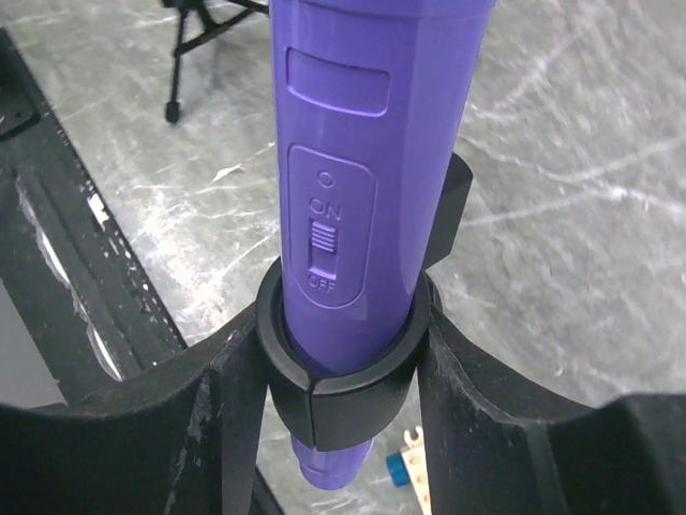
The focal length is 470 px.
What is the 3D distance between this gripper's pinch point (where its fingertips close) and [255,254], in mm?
319

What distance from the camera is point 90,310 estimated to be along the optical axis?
0.453m

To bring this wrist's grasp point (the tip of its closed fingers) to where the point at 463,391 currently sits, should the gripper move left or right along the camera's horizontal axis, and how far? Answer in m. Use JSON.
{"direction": "right", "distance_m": 0.020}

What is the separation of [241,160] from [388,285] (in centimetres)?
40.3

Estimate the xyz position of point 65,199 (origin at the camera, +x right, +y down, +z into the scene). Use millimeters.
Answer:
(-277, -58, 473)

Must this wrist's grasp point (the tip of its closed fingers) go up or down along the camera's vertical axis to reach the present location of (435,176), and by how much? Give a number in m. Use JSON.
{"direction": "up", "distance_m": 0.033}

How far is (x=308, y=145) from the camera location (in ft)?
0.261

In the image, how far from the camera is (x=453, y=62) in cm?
7.0

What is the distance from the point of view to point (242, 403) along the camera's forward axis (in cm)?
10.5

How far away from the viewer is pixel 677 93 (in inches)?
18.11

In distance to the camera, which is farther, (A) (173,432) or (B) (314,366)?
(B) (314,366)

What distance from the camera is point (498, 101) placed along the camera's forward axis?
0.469 m

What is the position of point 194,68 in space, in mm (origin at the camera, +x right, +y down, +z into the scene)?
(-155, -198, 492)

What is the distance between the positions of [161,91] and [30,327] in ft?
0.871

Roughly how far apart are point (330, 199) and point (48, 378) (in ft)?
1.537

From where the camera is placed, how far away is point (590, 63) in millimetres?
470

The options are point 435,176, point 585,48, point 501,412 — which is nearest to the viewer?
point 501,412

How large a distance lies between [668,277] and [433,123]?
1.531 ft

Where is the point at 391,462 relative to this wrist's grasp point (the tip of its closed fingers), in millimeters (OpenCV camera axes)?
(42, 161, 254)

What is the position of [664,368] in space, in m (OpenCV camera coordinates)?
(0.300, 0.104, 0.419)

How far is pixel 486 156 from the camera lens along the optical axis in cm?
46.0

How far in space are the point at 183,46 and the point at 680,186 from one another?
1.668 feet

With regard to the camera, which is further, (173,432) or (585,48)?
(585,48)

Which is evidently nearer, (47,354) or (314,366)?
(314,366)

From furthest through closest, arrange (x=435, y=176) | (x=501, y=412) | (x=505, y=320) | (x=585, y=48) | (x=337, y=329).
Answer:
(x=585, y=48)
(x=505, y=320)
(x=337, y=329)
(x=435, y=176)
(x=501, y=412)

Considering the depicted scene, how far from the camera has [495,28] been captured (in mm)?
481

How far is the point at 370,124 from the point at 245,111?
44.0 cm
